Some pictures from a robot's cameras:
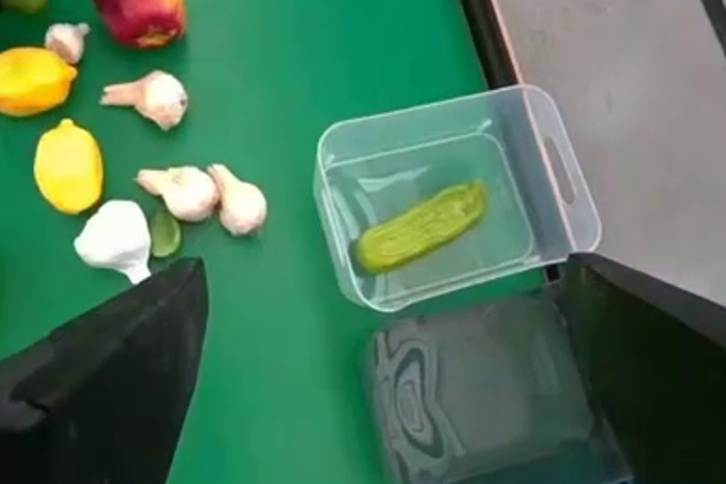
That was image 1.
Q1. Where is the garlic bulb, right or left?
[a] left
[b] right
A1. a

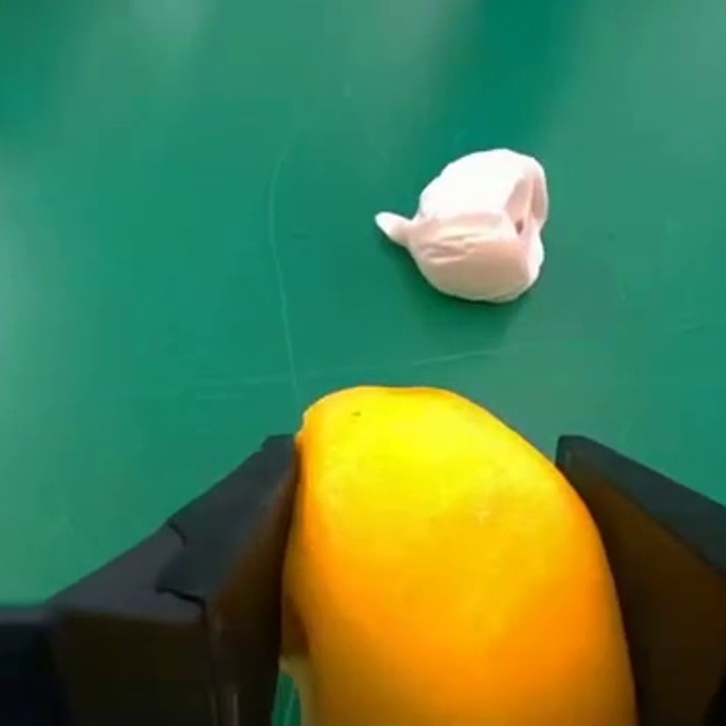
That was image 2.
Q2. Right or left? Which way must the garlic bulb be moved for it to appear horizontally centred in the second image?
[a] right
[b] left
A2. b

